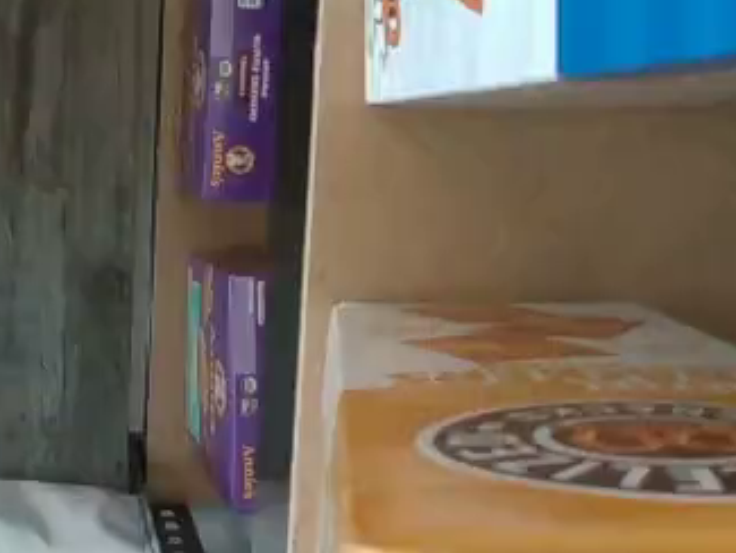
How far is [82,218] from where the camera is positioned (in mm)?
1022

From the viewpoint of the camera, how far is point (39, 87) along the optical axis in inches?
39.63

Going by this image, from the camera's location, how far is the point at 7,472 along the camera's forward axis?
1.026 metres

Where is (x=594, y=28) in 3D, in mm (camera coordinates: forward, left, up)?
(180, -30, 33)

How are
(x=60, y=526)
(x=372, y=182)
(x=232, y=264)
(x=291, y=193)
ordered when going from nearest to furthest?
(x=372, y=182), (x=291, y=193), (x=232, y=264), (x=60, y=526)

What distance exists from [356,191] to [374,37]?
0.037 metres

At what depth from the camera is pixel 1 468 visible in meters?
1.025

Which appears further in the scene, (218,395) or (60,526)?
(60,526)

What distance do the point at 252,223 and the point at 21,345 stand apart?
203mm

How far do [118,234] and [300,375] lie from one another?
0.724m

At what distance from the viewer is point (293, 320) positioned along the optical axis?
0.345 meters

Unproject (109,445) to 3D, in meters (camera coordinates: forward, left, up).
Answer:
(1.041, 0.197, -0.129)

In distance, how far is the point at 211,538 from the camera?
3.254ft

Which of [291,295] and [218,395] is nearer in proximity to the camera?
[291,295]

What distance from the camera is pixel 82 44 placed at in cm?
101.0

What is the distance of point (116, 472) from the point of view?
104.4 centimetres

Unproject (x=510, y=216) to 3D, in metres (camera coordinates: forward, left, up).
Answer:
(0.330, -0.035, 0.015)

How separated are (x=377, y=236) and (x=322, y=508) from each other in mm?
65

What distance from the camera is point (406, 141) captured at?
1.063ft

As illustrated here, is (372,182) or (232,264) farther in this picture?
(232,264)

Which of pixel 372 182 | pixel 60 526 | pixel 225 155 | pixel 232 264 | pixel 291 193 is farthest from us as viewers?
pixel 60 526

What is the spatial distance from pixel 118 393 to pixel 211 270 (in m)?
0.239

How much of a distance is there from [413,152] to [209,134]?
1.489ft
